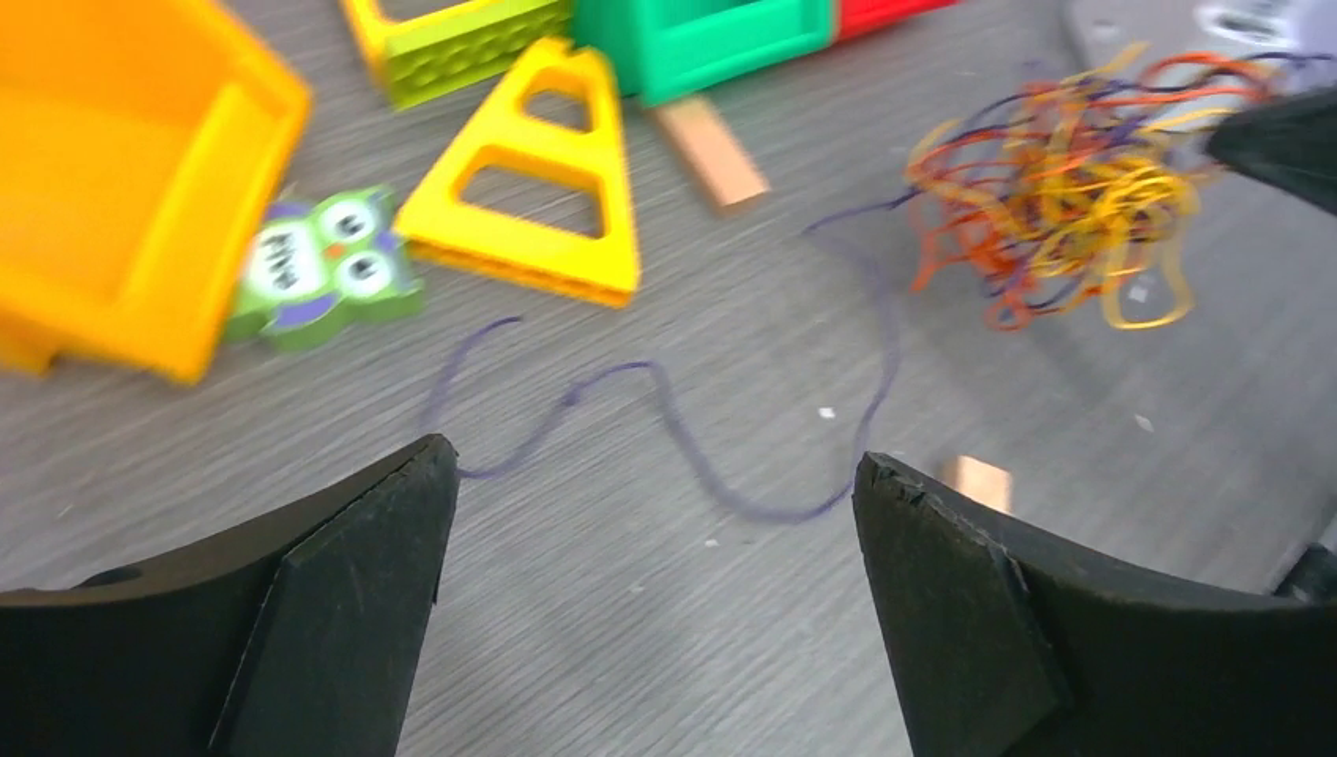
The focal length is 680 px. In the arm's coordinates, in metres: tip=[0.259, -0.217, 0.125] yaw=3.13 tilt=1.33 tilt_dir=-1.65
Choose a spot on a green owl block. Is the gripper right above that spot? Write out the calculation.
Green owl block: pixel (327, 275)
Where the gripper would land: (578, 560)
Gap right in the picture: about -0.099 m
Gap up in the picture: about 0.091 m
Picture right, in the arm's axes = (cos(yaw), sin(yaw)) = (cos(3.13), sin(3.13)) = (-1.000, 0.012)
Picture up, in the arm's axes = (-sin(yaw), cos(yaw)) = (-0.012, -1.000)
Move = gap right * picture right + gap up * picture up = -0.099 * (-1.000, 0.012) + 0.091 * (-0.012, -1.000) = (0.098, -0.092) m
Target = tip + move = (0.259, -0.217) + (0.098, -0.092) = (0.357, -0.309) m
Length of the move = sqrt(0.098^2 + (-0.092)^2) = 0.134 m
Lined up (within 0.02 m)? 0.134 >= 0.02, so no
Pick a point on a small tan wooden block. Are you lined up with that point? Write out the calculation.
Small tan wooden block: pixel (711, 153)
Where the gripper would land: (578, 560)
Gap right in the picture: about 0.049 m
Gap up in the picture: about 0.188 m
Picture right, in the arm's axes = (cos(yaw), sin(yaw)) = (cos(3.13), sin(3.13)) = (-1.000, 0.012)
Picture up, in the arm's axes = (-sin(yaw), cos(yaw)) = (-0.012, -1.000)
Move = gap right * picture right + gap up * picture up = 0.049 * (-1.000, 0.012) + 0.188 * (-0.012, -1.000) = (-0.051, -0.187) m
Target = tip + move = (0.259, -0.217) + (-0.051, -0.187) = (0.208, -0.404) m
Length of the move = sqrt((-0.051)^2 + (-0.187)^2) = 0.194 m
Lined up (within 0.02 m)? 0.194 >= 0.02, so no
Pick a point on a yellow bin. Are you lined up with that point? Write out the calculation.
Yellow bin: pixel (155, 109)
Where the gripper would land: (578, 560)
Gap right in the picture: about -0.174 m
Gap up in the picture: about 0.155 m
Picture right, in the arm's axes = (cos(yaw), sin(yaw)) = (cos(3.13), sin(3.13)) = (-1.000, 0.012)
Picture up, in the arm's axes = (-sin(yaw), cos(yaw)) = (-0.012, -1.000)
Move = gap right * picture right + gap up * picture up = -0.174 * (-1.000, 0.012) + 0.155 * (-0.012, -1.000) = (0.172, -0.157) m
Target = tip + move = (0.259, -0.217) + (0.172, -0.157) = (0.431, -0.374) m
Length of the move = sqrt(0.172^2 + (-0.157)^2) = 0.233 m
Lined up (within 0.02 m)? 0.233 >= 0.02, so no
